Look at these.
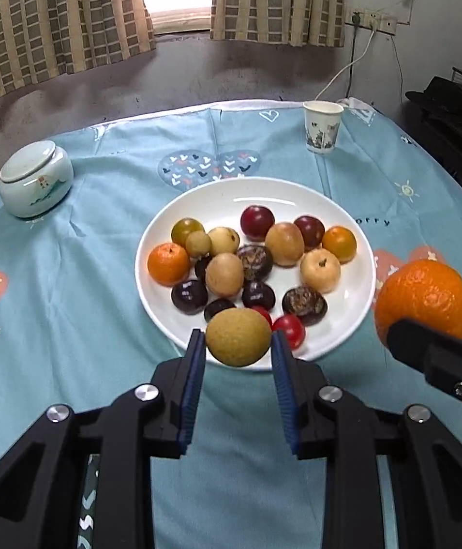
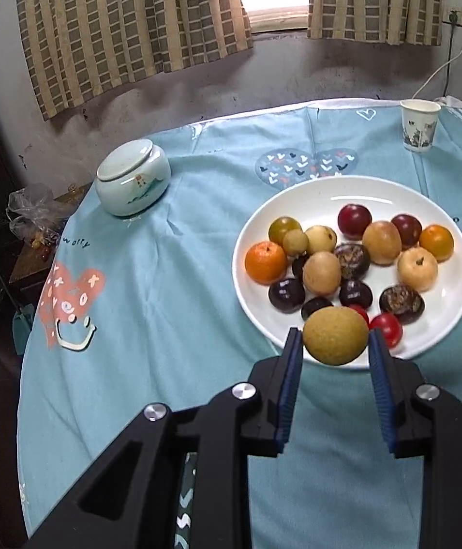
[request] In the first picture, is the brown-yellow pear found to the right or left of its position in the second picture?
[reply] Left
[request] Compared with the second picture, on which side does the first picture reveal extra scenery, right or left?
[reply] Right
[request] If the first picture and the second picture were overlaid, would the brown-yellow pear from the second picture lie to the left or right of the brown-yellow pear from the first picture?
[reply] Right
